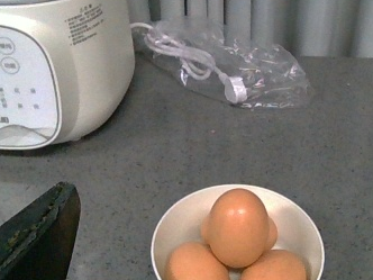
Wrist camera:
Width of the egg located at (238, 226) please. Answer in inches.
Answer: The breadth of the egg located at (238, 226) is about 1.9 inches.
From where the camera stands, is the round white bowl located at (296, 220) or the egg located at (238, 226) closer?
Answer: In this photo, of the round white bowl located at (296, 220) and the egg located at (238, 226), the one closer to the camera is the egg.
